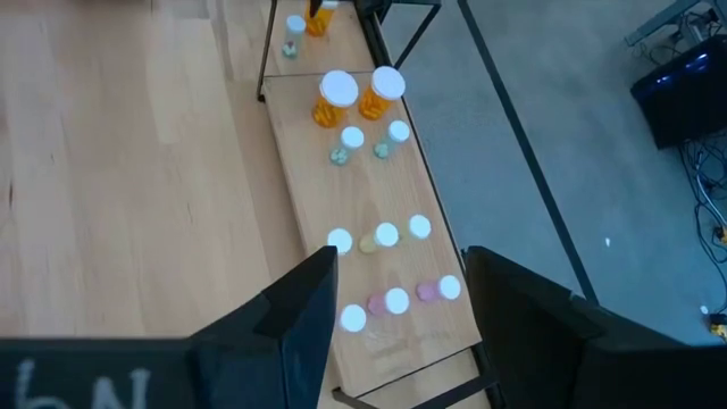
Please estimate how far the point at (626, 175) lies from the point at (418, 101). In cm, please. 146.0
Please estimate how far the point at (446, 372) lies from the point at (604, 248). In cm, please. 194.7
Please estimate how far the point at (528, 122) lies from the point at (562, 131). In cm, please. 25.5
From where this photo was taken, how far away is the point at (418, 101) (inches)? 71.4
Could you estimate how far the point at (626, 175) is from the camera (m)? 2.237
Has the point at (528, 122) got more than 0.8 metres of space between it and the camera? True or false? true
